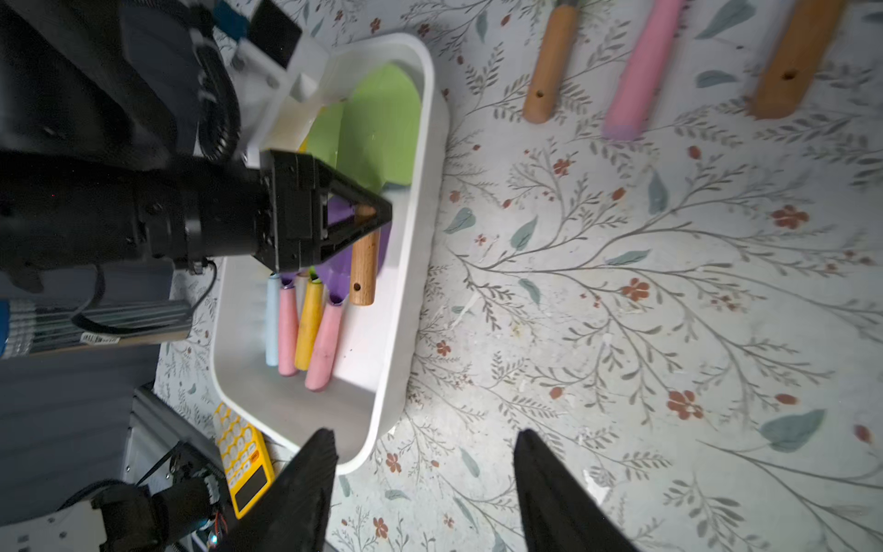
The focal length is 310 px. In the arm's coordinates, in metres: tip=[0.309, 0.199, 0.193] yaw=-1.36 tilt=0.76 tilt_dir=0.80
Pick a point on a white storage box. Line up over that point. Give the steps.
White storage box: pixel (360, 405)
Spot straight below the gripper: (534, 368)
Error right in the image ≈ -0.177 m
Error up in the image ≈ -0.047 m
Image right, in the arm's axes = (cos(yaw), sin(yaw)) = (cos(-1.36), sin(-1.36)) = (0.209, -0.978)
Image up, in the arm's axes = (-sin(yaw), cos(yaw)) = (0.978, 0.209)
Move = error right × image right + error up × image up = -0.177 × (0.209, -0.978) + (-0.047) × (0.978, 0.209) = (-0.083, 0.163) m
Target = tip + move = (0.309, 0.199) + (-0.083, 0.163) = (0.226, 0.362) m
Length of the move = √((-0.083)² + 0.163²) = 0.183 m
Lined up before the move (within 0.02 m)? 0.183 ≥ 0.02, so no
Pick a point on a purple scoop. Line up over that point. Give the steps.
Purple scoop: pixel (332, 271)
Spot straight below the gripper: (534, 368)
Error right in the image ≈ -0.165 m
Error up in the image ≈ 0.077 m
Image right, in the arm's axes = (cos(yaw), sin(yaw)) = (cos(-1.36), sin(-1.36)) = (0.209, -0.978)
Image up, in the arm's axes = (-sin(yaw), cos(yaw)) = (0.978, 0.209)
Move = error right × image right + error up × image up = -0.165 × (0.209, -0.978) + 0.077 × (0.978, 0.209) = (0.041, 0.177) m
Target = tip + move = (0.309, 0.199) + (0.041, 0.177) = (0.350, 0.376) m
Length of the move = √(0.041² + 0.177²) = 0.182 m
Lined up before the move (within 0.02 m)? 0.182 ≥ 0.02, so no
